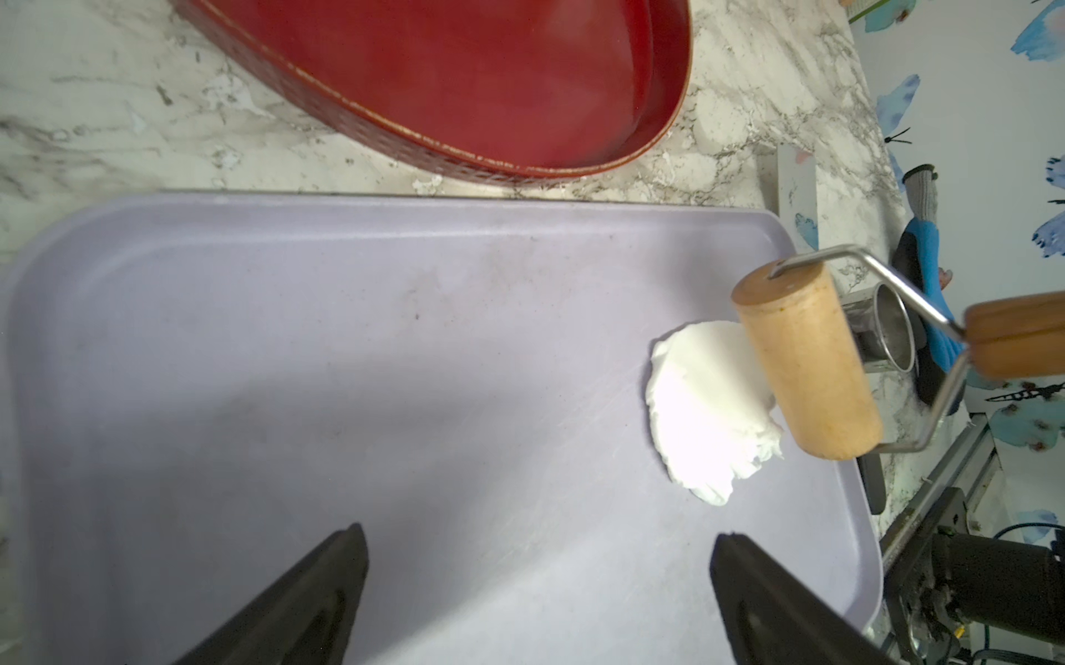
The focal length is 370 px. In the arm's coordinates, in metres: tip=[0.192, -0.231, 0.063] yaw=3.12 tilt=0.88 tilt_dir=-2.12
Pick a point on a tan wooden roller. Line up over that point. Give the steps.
Tan wooden roller: at (807, 369)
Going straight down, the gripper lands at: (466, 518)
Error right in the picture ≈ 0.131 m
Error up in the picture ≈ 0.053 m
Picture right, in the arm's axes = (cos(yaw), sin(yaw)) = (cos(3.12), sin(3.12)) = (-1.000, 0.022)
Picture up, in the arm's axes = (-sin(yaw), cos(yaw)) = (-0.022, -1.000)
Move = error right · picture right + error up · picture up = 0.131 · (-1.000, 0.022) + 0.053 · (-0.022, -1.000) = (-0.132, -0.050) m
Target = tip + move = (0.192, -0.231) + (-0.132, -0.050) = (0.060, -0.281) m
Distance to move = √((-0.132)² + (-0.050)²) = 0.141 m
Lined up before the move (within 0.02 m)? 0.141 ≥ 0.02, so no
